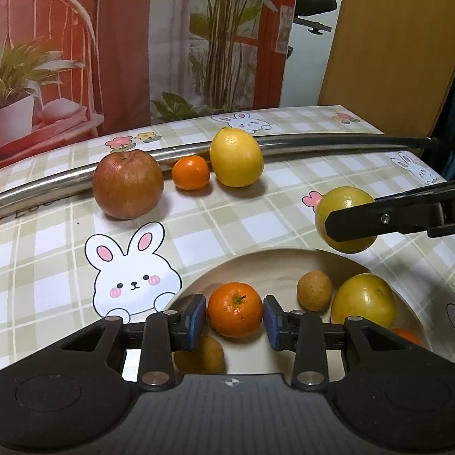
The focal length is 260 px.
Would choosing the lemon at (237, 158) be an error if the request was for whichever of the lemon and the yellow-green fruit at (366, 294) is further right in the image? Yes.
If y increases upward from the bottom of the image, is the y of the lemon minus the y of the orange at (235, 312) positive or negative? Positive.
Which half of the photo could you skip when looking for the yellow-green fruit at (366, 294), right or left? Left.
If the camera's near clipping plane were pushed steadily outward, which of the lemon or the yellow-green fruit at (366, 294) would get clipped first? The yellow-green fruit.
